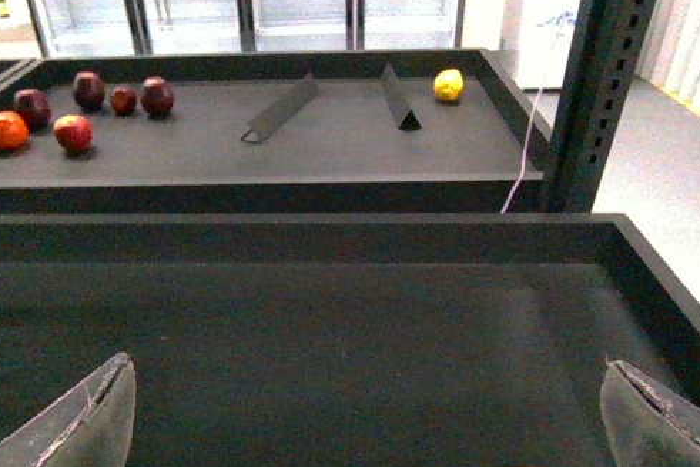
[request] Quick one: is the apple @ (71, 129) under 0.1 m wide?
[reply] yes
[request] What distance separates the lemon @ (449, 83) from the apple @ (71, 129)? Roughly is fine.
[reply] 0.9 m
